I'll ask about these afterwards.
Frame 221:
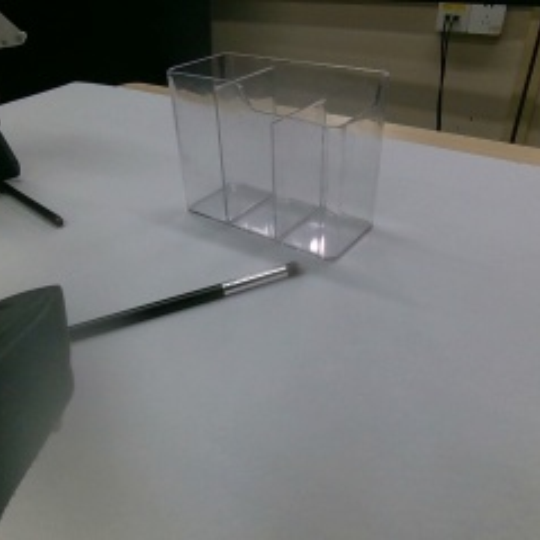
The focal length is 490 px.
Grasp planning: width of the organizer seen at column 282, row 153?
132 millimetres

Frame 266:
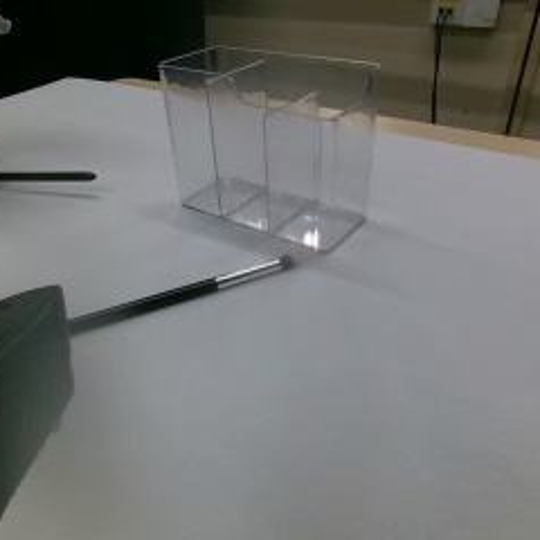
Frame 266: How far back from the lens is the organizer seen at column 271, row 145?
281 millimetres

